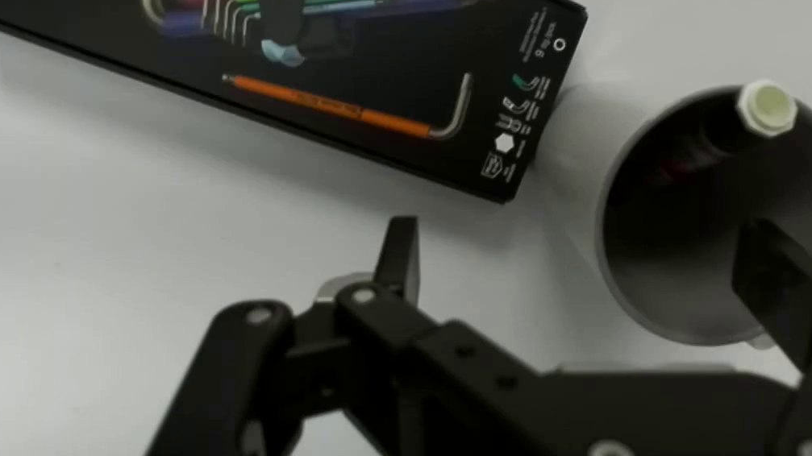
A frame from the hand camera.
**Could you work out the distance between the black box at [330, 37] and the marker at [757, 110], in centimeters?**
My estimate is 16.4 cm.

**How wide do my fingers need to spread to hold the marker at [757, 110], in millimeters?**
Maybe 15 mm.

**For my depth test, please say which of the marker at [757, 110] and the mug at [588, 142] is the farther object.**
The mug is further.

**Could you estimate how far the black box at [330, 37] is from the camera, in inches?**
I'd say 9.6 in.

